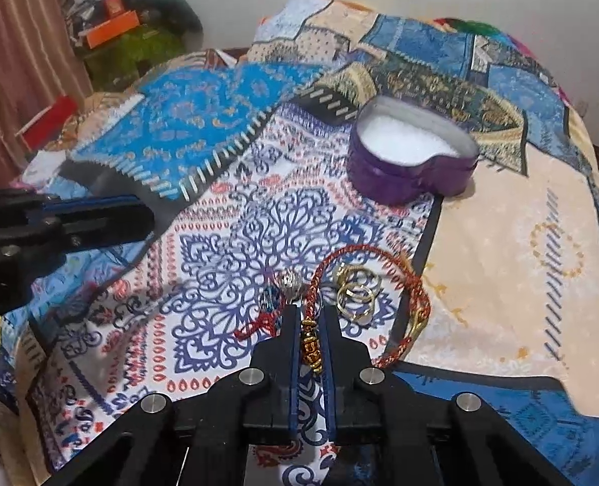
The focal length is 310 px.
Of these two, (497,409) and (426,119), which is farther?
(426,119)

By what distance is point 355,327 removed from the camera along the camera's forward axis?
0.468 ft

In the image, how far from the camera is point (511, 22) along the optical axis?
890mm

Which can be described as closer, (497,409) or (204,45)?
(497,409)

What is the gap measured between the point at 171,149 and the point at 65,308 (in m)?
0.154

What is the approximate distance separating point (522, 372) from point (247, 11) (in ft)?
5.801

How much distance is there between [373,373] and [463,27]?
33.59 inches

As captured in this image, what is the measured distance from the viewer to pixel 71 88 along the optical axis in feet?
4.160

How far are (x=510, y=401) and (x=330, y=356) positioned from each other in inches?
3.13

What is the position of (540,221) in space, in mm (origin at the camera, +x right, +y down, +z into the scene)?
(193, -16, 195)

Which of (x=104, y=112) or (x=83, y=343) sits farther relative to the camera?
(x=104, y=112)

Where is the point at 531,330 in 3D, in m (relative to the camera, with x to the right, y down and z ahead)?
(0.135, 0.052, 0.140)

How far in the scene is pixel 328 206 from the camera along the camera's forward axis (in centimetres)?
19.8

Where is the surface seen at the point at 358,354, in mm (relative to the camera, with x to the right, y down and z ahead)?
(18, 34, 90)

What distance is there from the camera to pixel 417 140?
21.6 centimetres

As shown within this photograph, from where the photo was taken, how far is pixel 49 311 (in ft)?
0.520

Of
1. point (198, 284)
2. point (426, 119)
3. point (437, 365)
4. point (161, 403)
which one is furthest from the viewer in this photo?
point (426, 119)

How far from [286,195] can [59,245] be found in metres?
0.143

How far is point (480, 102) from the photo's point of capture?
0.284m

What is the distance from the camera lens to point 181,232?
0.200 m

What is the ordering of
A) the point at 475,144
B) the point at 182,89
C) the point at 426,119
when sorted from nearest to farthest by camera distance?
1. the point at 475,144
2. the point at 426,119
3. the point at 182,89

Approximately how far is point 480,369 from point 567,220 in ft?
0.623

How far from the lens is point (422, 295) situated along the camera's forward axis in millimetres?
137
